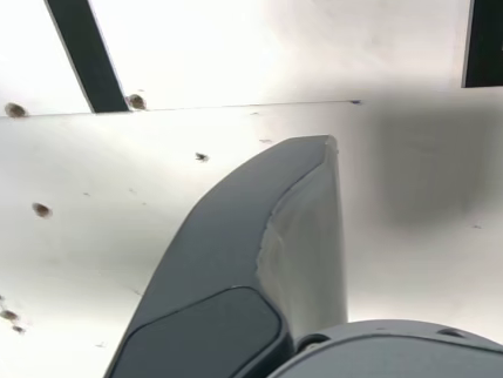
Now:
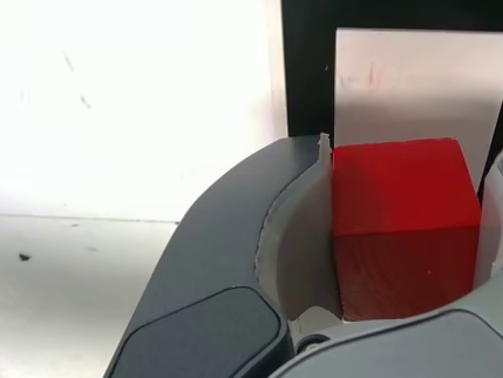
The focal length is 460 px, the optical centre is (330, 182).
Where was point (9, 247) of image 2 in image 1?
[190, 145]
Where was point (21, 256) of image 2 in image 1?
[198, 156]
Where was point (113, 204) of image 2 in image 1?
[297, 86]
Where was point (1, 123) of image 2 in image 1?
[214, 3]
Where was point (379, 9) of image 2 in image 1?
out of view
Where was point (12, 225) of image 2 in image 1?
[197, 120]
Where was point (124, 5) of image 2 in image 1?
out of view
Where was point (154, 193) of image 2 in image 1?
[338, 68]
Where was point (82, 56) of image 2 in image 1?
out of view
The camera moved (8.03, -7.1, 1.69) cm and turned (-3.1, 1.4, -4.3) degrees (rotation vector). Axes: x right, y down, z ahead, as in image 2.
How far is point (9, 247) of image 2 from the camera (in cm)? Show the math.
Match in image 1: (190, 145)
Lens distortion: small
Corrected for the turn = (190, 145) rotated by (3.1, -1.4, 4.3) degrees = (181, 108)
Disparity in x = 181 - 9 = 172 px
Pixels from centre = 181 - 330 = -149 px
Depth = (focal length * move right - pixels from centre * move ahead) / disparity = (460 * 8.03 - (-149) * 1.69) / 172 = (3693.8 - (-251.81)) / 172 = 3945.61 / 172 = 22.9 cm
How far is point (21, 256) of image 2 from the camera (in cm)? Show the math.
Match in image 1: (198, 156)
Lens distortion: small
Corrected for the turn = (198, 156) rotated by (3.1, -1.4, 4.3) degrees = (188, 120)
Disparity in x = 188 - 21 = 167 px
Pixels from centre = 188 - 330 = -142 px
Depth = (focal length * move right - pixels from centre * move ahead) / disparity = (460 * 8.03 - (-142) * 1.69) / 167 = (3693.8 - (-239.98)) / 167 = 3933.78 / 167 = 23.6 cm
